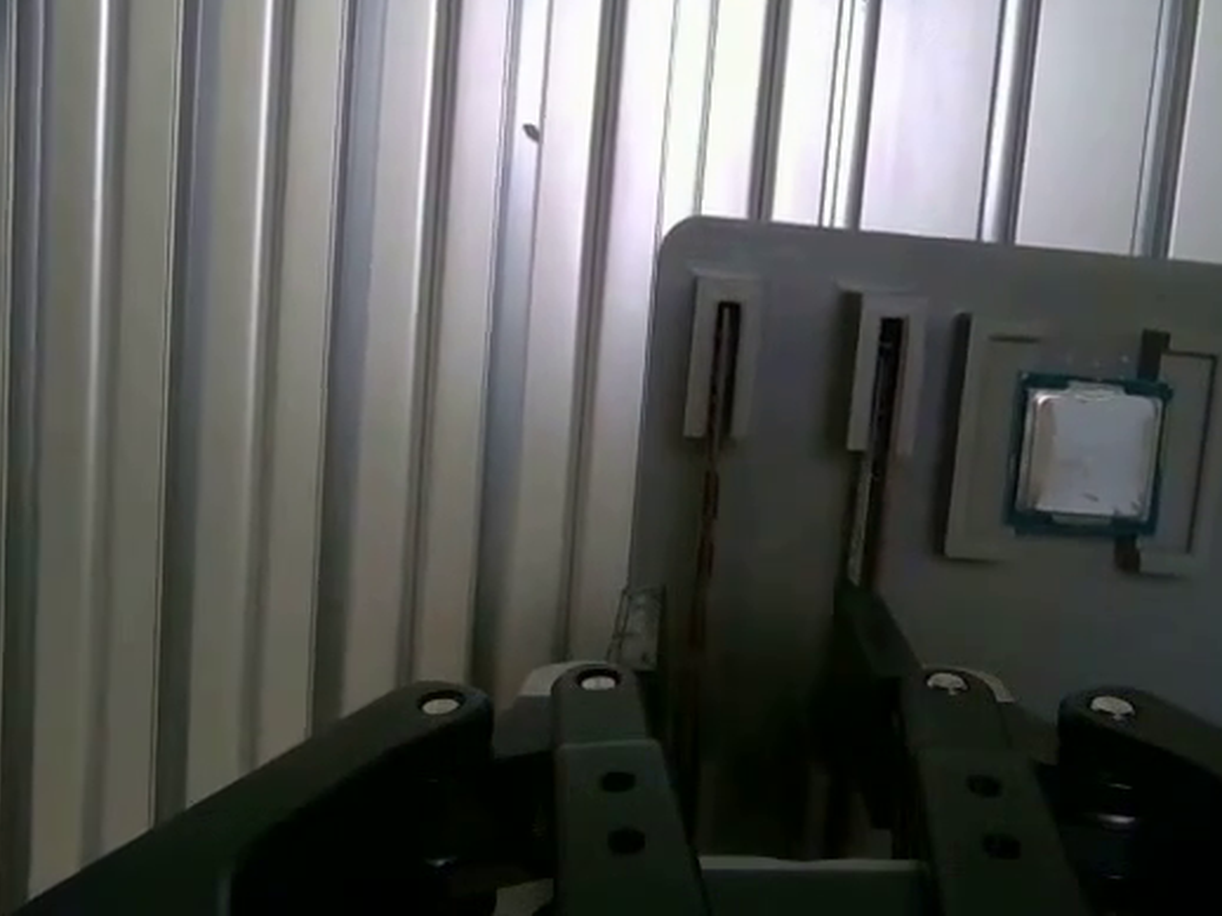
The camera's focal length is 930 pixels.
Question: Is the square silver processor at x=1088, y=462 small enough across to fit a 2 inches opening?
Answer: yep

